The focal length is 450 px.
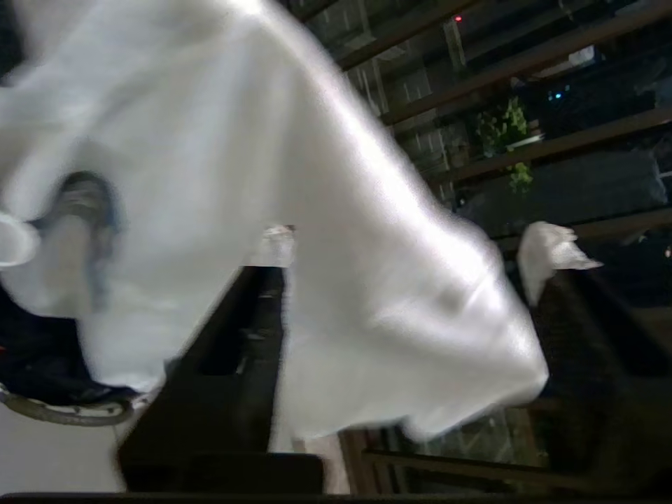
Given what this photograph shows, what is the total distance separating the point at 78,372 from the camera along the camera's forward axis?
1.867 feet

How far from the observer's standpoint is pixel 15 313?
21.42 inches

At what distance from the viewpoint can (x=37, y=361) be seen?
549mm

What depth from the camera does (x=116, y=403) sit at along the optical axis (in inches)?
22.87

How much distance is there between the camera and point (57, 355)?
562mm
